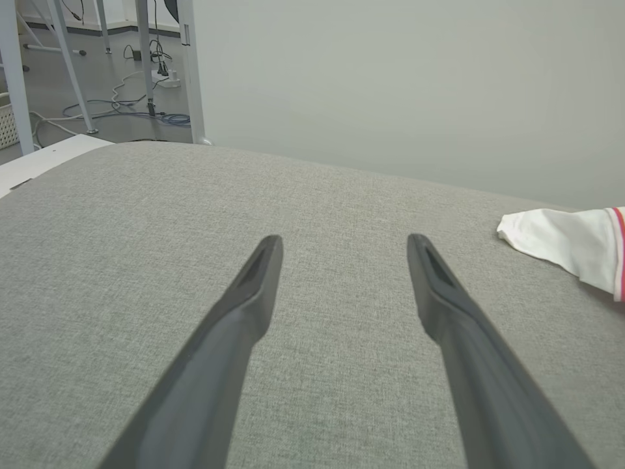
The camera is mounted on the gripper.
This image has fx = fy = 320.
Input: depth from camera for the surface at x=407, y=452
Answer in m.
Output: about 0.157m
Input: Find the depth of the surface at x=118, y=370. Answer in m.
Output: about 0.177m
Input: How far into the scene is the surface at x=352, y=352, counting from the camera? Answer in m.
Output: about 0.193m
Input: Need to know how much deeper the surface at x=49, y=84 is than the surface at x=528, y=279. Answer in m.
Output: about 1.257m
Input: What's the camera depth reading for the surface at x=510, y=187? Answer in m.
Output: about 0.602m
